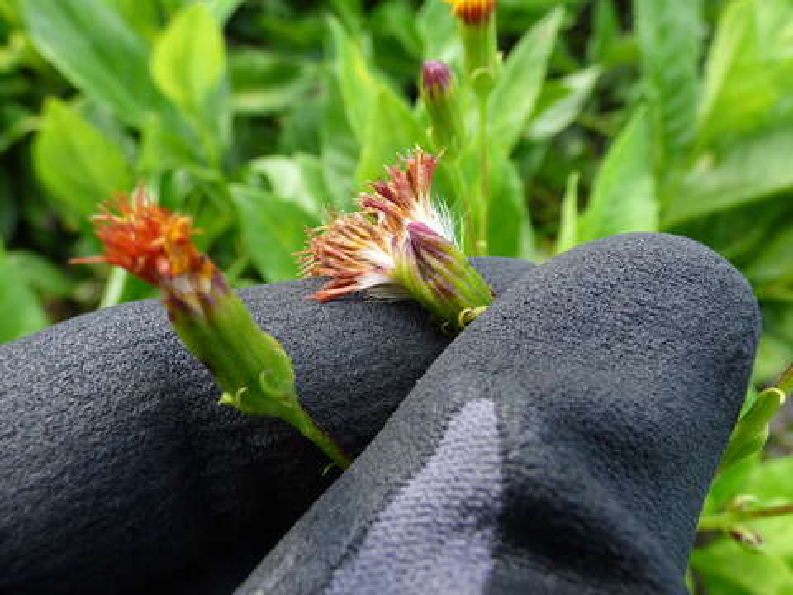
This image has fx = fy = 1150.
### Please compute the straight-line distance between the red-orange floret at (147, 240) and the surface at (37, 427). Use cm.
Approx. 2.3 cm.

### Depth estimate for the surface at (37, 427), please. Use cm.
Approx. 10.6 cm.

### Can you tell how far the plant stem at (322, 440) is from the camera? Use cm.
Approx. 10.8 cm.

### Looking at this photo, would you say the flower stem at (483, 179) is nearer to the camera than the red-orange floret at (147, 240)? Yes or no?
No.

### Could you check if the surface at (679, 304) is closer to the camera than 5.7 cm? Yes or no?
No.

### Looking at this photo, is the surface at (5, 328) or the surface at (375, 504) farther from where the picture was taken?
The surface at (5, 328).

